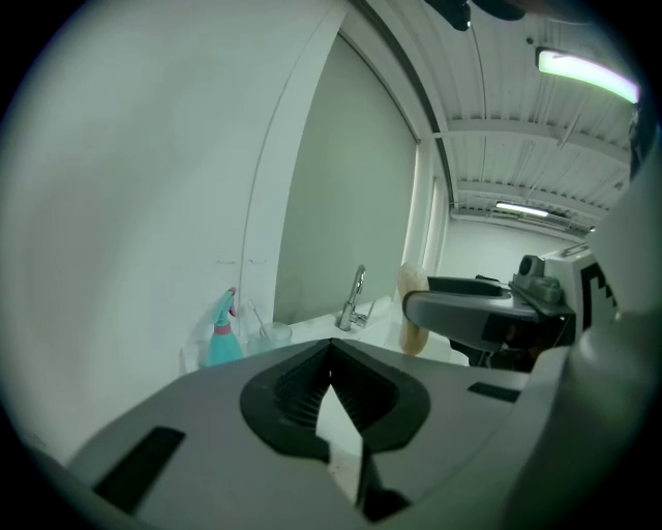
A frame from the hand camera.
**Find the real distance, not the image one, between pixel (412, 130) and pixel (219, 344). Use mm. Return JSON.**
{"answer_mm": 2136}

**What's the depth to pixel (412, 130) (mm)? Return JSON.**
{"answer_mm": 1240}

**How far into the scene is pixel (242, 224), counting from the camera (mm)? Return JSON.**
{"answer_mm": 298}

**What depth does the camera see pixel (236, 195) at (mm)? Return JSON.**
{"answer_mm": 275}

